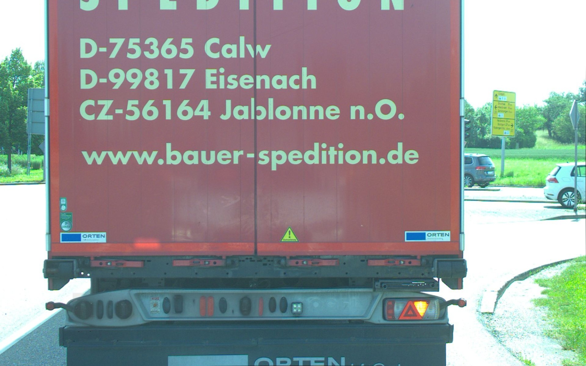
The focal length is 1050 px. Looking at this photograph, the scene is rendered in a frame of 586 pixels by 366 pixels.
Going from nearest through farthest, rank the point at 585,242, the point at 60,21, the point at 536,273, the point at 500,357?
1. the point at 60,21
2. the point at 500,357
3. the point at 536,273
4. the point at 585,242

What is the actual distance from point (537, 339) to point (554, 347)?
0.97ft

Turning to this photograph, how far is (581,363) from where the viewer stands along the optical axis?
843cm

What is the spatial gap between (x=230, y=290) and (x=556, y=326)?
3548 mm

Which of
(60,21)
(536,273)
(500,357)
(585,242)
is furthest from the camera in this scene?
(585,242)

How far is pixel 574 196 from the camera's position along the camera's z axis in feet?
107

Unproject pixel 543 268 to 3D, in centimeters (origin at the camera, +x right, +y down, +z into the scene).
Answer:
(356, 125, 1473)

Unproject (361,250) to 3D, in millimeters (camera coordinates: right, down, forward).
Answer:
(429, 430, 6368)

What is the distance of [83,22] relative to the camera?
247 inches

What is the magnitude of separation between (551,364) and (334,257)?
9.36ft

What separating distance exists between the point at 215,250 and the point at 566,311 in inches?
231

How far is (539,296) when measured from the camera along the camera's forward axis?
12272 millimetres

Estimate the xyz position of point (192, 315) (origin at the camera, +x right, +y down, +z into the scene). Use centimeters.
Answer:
(-61, 84, 650)

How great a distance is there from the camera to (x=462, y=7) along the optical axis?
6.27 metres

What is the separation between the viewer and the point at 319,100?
250 inches

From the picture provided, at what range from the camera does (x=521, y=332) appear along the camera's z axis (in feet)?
32.2

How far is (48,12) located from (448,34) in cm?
235

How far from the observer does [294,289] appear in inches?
339

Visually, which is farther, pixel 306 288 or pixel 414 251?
pixel 306 288

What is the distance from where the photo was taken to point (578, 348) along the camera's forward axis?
891 cm

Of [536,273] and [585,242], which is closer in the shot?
[536,273]

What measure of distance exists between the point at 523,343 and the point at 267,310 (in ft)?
11.8

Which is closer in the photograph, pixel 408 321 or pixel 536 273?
pixel 408 321
